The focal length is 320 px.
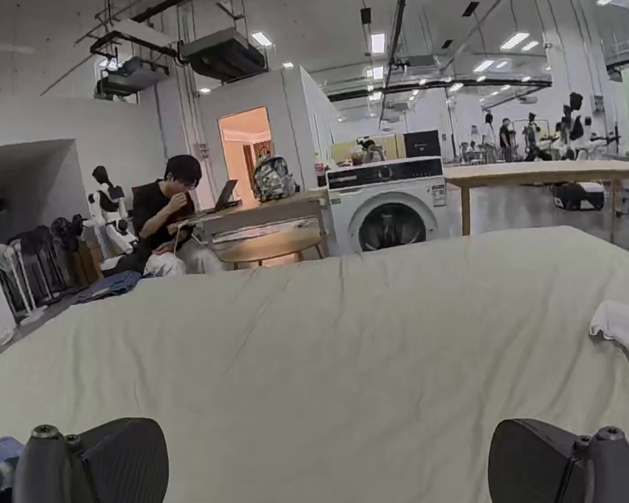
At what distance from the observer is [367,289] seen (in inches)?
29.87

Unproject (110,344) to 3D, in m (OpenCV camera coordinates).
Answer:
(-0.531, 0.231, 0.689)

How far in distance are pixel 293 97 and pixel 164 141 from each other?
2.850m

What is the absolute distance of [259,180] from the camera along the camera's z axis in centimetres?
187.8

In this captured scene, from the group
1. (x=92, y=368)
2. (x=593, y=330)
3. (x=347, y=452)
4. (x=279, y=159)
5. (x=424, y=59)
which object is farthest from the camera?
(x=424, y=59)

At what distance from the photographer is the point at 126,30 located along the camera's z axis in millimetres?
3151

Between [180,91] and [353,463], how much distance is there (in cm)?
708.5

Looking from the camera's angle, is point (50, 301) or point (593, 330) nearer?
point (593, 330)

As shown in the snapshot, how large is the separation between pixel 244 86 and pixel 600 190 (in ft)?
21.966

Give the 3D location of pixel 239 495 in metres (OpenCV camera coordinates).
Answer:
(-0.089, 0.275, 0.283)

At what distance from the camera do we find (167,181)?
5.917 feet

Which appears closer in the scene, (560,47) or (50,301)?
(50,301)

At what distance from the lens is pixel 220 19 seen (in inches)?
249.52

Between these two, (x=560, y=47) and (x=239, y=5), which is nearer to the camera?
(x=560, y=47)

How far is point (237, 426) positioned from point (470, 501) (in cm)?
31.7

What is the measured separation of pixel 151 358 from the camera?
60.4 centimetres

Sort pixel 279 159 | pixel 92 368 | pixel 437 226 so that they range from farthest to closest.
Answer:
pixel 279 159 → pixel 437 226 → pixel 92 368

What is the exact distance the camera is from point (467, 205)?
1.542 meters

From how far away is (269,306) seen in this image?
0.780 metres

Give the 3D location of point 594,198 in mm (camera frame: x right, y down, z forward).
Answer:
(3526, -742, 2949)

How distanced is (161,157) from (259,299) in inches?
257.41

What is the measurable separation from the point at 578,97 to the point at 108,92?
7.781m

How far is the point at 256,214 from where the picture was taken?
1785mm
